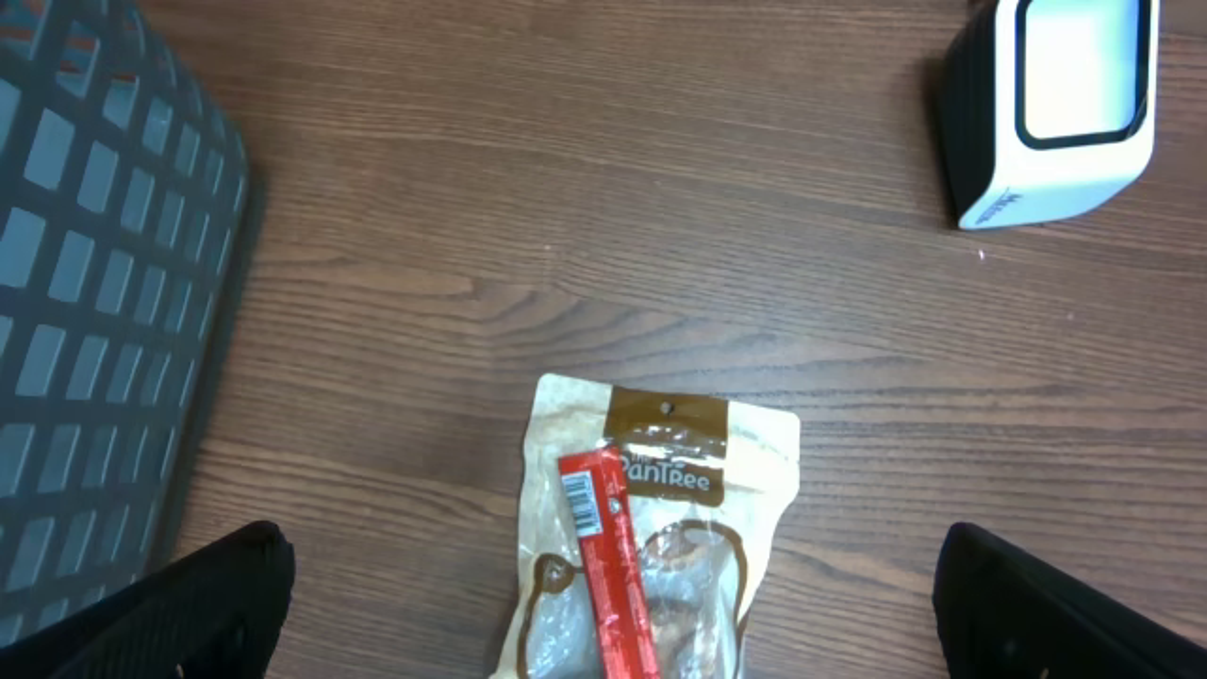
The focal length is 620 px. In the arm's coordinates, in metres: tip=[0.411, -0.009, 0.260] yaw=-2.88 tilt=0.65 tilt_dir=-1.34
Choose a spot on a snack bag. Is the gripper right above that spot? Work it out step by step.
Snack bag: pixel (710, 449)
Where the gripper would land: (590, 492)
Gap right in the picture ≈ 0.066 m
Gap up in the picture ≈ 0.023 m
Picture right, in the arm's axes = (cos(yaw), sin(yaw)) = (cos(-2.88), sin(-2.88)) = (-0.966, -0.259)
Picture up, in the arm's axes = (-sin(yaw), cos(yaw)) = (0.259, -0.966)
Move = gap right * picture right + gap up * picture up = 0.066 * (-0.966, -0.259) + 0.023 * (0.259, -0.966) = (-0.058, -0.039) m
New position = tip + move = (0.411, -0.009) + (-0.058, -0.039) = (0.353, -0.048) m
Distance to move = sqrt((-0.058)^2 + (-0.039)^2) = 0.070 m
Lined up (within 0.02 m)? 0.070 >= 0.02, so no
